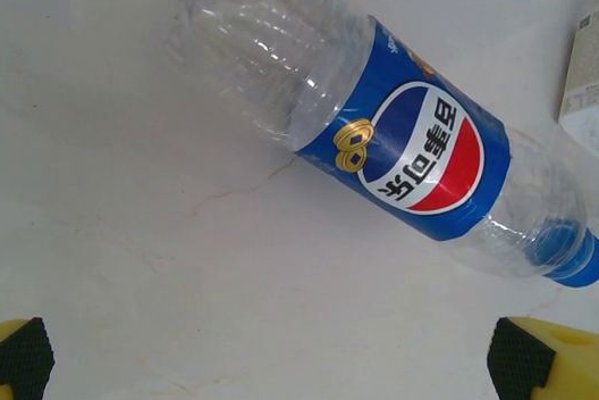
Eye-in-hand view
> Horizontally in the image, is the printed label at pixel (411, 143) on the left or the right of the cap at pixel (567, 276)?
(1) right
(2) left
(2)
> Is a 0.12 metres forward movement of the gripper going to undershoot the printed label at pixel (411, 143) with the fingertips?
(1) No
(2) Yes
(1)
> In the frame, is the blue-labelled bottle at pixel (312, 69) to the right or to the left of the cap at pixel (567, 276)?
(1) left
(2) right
(1)
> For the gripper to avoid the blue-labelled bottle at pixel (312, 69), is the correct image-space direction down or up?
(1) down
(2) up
(1)
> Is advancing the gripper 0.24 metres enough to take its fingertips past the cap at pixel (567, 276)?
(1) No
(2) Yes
(2)
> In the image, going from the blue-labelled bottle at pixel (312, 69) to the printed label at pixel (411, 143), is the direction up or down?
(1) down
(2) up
(1)
